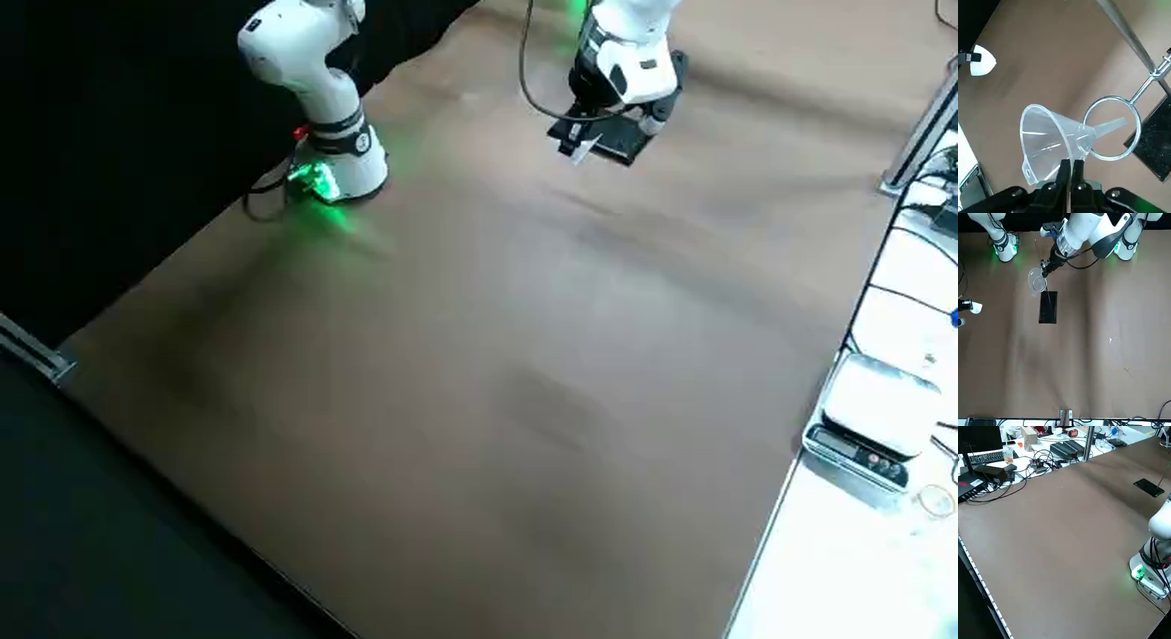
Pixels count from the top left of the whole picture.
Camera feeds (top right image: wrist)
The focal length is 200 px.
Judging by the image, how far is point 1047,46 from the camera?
832mm

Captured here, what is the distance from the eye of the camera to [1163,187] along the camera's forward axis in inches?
19.11

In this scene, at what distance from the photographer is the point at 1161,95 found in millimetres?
532

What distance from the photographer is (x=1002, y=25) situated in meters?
1.058

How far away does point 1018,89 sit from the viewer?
2.898 ft

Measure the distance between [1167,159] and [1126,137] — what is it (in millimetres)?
122

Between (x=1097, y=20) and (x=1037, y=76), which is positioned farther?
(x=1037, y=76)

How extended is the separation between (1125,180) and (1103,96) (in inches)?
10.04

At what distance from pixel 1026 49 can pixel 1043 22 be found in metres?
0.134

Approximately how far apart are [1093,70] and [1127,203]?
61.3cm

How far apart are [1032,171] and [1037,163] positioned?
0.42 inches

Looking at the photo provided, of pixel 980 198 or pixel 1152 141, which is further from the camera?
pixel 980 198

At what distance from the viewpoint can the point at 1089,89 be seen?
2.206ft

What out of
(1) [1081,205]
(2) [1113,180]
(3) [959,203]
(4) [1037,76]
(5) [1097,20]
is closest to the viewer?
(1) [1081,205]

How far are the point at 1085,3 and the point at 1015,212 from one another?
2.628 ft

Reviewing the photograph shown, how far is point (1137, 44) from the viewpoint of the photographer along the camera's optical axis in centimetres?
17.1

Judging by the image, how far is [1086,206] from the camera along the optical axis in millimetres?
85

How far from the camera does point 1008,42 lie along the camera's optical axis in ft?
3.277

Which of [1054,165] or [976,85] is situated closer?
[1054,165]

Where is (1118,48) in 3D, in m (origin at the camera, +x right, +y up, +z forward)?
(0.174, 0.186, 0.638)

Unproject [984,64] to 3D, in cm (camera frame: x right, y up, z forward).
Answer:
(-20.0, 10.4, 52.9)

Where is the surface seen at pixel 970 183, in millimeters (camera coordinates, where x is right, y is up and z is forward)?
(-393, -325, 901)

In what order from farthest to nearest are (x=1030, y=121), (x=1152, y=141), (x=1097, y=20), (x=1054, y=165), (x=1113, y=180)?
(x=1097, y=20), (x=1113, y=180), (x=1152, y=141), (x=1054, y=165), (x=1030, y=121)
